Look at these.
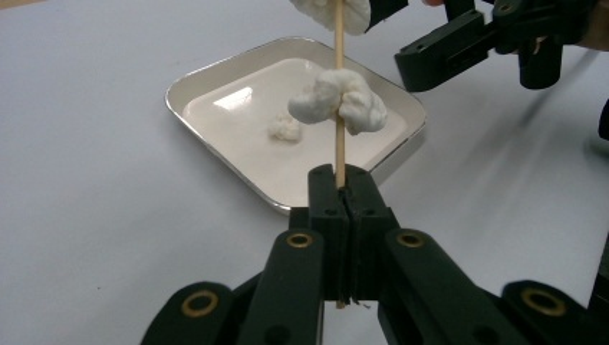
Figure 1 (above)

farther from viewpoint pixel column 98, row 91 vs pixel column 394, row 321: pixel column 98, row 91
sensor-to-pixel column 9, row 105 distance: 21.9 cm
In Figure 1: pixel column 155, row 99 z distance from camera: 24.0 cm
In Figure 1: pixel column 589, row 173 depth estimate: 23.4 cm
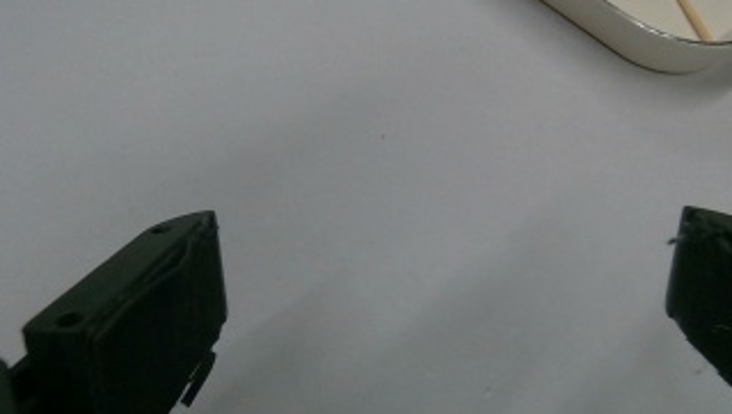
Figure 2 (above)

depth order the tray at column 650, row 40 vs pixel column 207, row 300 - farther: the tray at column 650, row 40
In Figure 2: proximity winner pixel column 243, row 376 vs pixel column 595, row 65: pixel column 243, row 376
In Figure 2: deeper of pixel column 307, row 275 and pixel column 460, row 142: pixel column 460, row 142
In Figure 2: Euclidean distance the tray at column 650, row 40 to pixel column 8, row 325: 20.0 cm
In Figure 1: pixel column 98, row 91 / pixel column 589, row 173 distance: 38.0 cm
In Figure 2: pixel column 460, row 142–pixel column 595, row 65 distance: 6.3 cm
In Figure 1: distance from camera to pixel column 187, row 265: 16.0 cm
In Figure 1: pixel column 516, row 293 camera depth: 5.8 cm
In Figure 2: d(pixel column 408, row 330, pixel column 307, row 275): 3.0 cm
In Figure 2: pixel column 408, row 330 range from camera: 12.4 cm
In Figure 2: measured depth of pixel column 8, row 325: 12.5 cm
